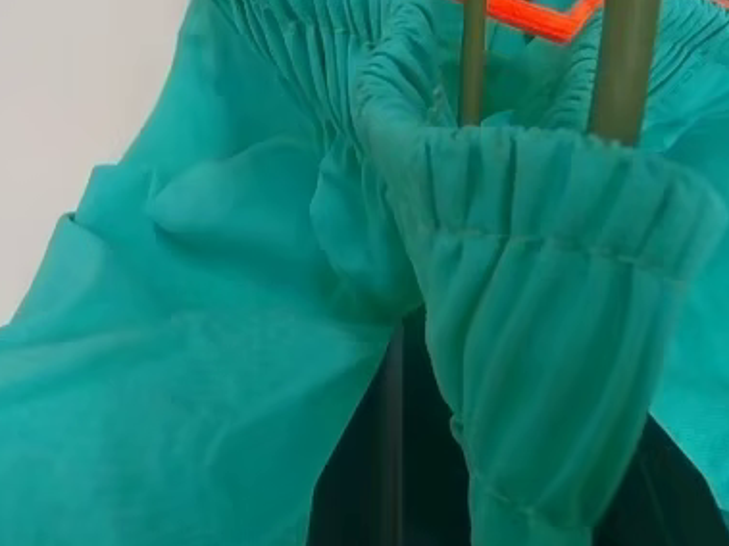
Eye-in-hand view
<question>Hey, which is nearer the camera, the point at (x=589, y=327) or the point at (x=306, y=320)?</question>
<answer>The point at (x=589, y=327)</answer>
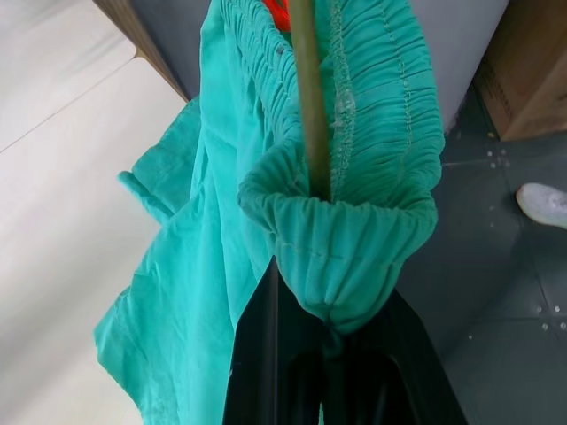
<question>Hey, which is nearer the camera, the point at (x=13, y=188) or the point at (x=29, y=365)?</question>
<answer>The point at (x=29, y=365)</answer>
